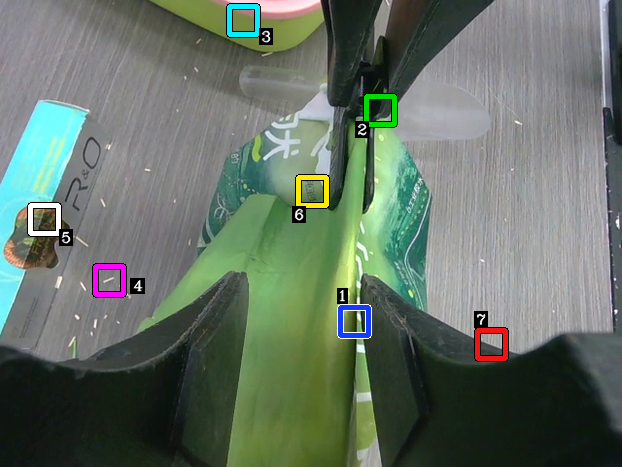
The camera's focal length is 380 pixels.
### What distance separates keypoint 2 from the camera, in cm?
16.2cm.

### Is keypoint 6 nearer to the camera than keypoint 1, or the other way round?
Keypoint 1.

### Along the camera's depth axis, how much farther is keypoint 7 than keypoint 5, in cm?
5.4cm.

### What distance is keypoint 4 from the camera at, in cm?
31.3cm.

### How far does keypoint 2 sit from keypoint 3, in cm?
23.0cm.

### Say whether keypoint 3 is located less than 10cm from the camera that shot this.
No.

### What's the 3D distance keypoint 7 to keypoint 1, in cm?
24.7cm.

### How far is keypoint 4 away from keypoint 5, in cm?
6.7cm.

